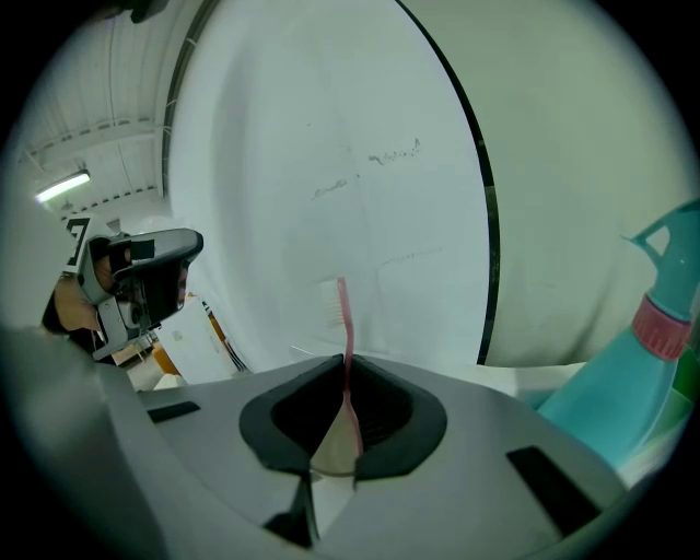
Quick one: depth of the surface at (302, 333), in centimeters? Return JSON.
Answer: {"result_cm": 29.3}
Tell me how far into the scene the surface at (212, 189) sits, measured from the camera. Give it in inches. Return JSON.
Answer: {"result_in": 13.4}
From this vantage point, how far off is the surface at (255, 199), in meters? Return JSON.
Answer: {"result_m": 0.234}
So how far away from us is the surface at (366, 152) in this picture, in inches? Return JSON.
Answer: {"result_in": 4.7}
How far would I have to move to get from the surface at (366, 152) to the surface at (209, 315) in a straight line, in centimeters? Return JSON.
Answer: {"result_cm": 168.3}
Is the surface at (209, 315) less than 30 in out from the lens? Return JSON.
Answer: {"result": false}
